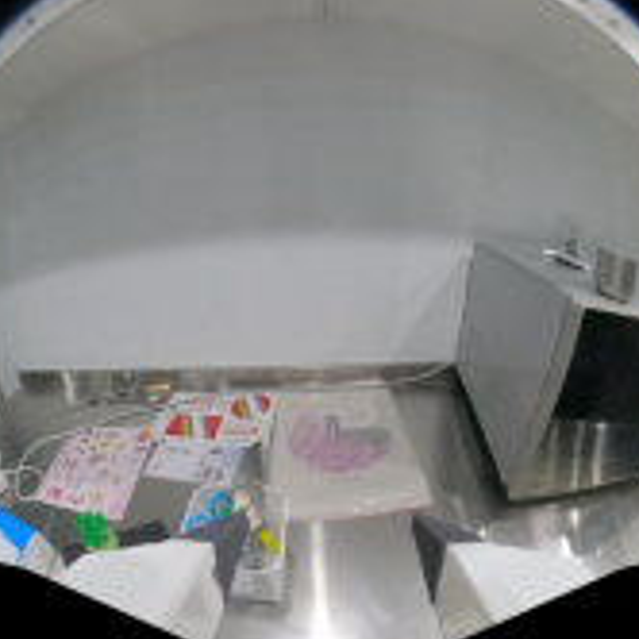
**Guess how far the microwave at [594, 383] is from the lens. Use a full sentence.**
The z-distance from the camera to the microwave at [594, 383] is 0.438 metres.

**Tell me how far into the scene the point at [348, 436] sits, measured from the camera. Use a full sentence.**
The range from the camera to the point at [348, 436] is 0.520 metres.

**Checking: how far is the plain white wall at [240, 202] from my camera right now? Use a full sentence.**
The camera is separated from the plain white wall at [240, 202] by 0.557 metres.

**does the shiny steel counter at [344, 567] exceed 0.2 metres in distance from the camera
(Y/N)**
Y

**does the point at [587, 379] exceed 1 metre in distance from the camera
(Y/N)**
N

